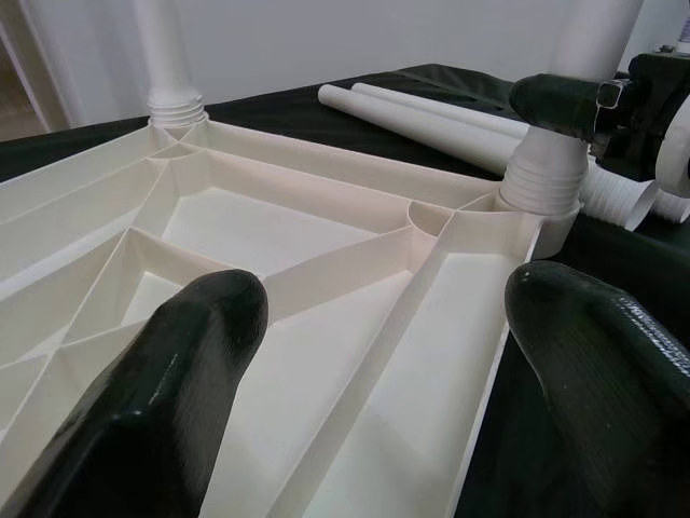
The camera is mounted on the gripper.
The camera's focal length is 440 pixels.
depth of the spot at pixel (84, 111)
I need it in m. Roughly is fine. 0.57 m.
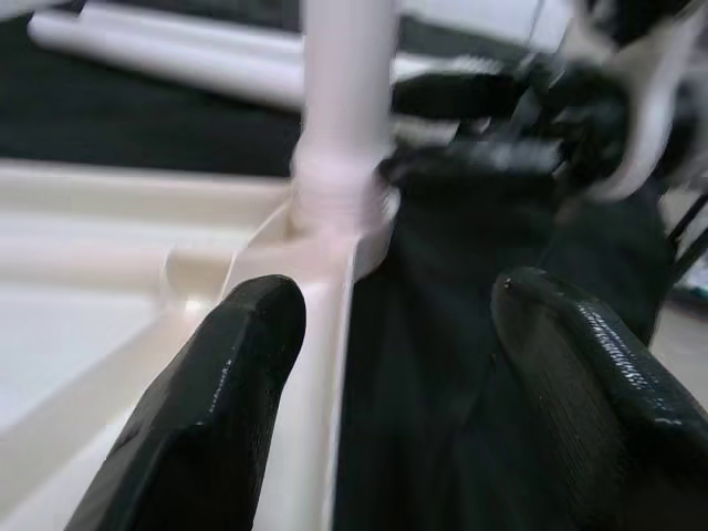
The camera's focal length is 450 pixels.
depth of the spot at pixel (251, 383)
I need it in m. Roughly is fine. 0.07 m.
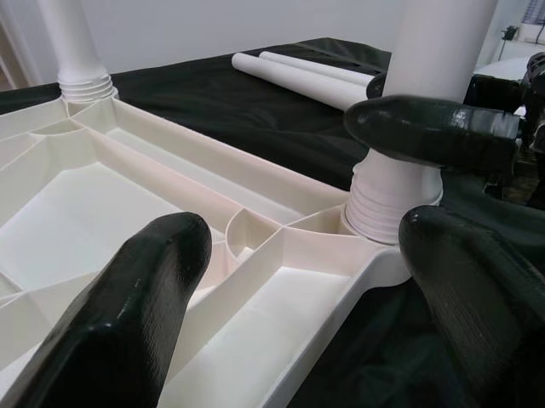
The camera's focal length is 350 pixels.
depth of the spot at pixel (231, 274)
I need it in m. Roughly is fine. 0.18 m.
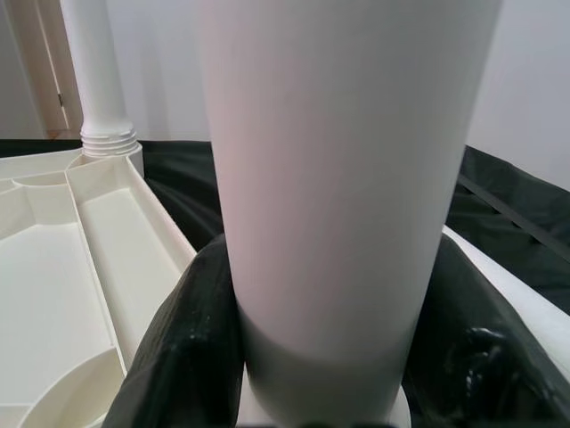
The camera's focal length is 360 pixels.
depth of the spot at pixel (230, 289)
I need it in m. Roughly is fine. 0.06 m.
